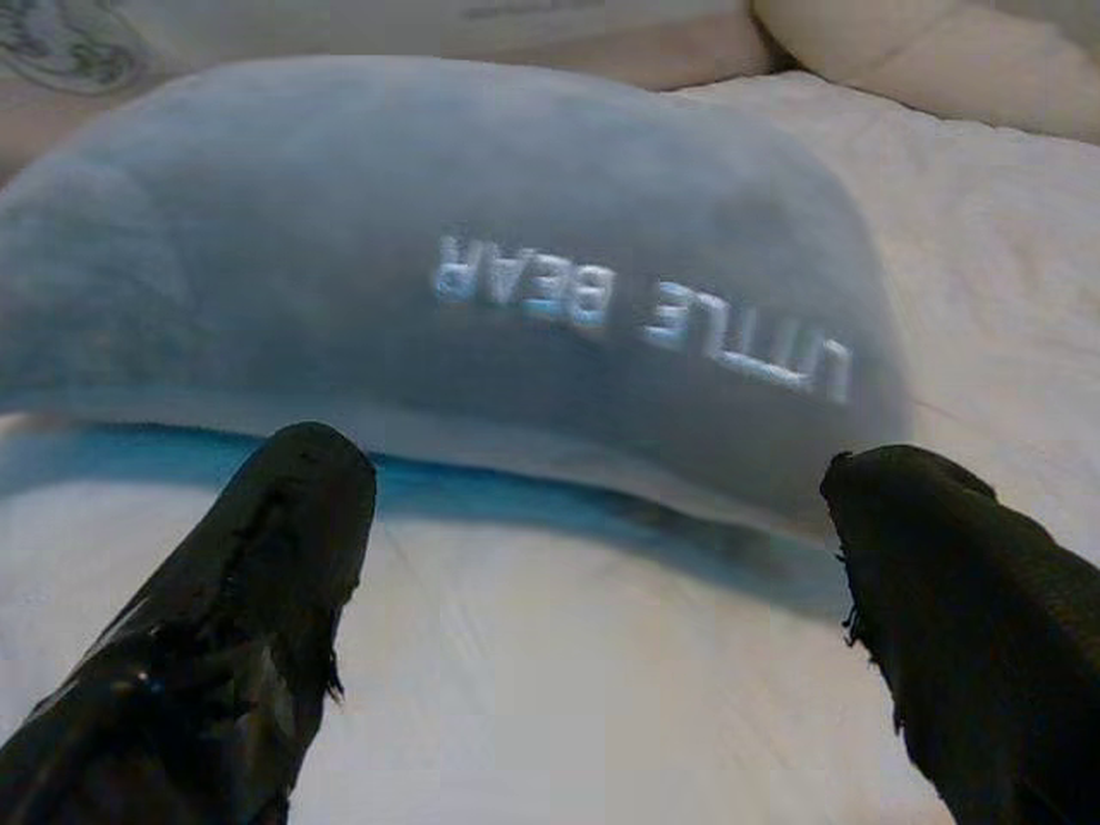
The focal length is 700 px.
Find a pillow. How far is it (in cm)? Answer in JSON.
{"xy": [543, 274], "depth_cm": 23.6}
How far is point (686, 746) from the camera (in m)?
0.230
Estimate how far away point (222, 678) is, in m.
0.059
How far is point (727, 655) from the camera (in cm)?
25.7
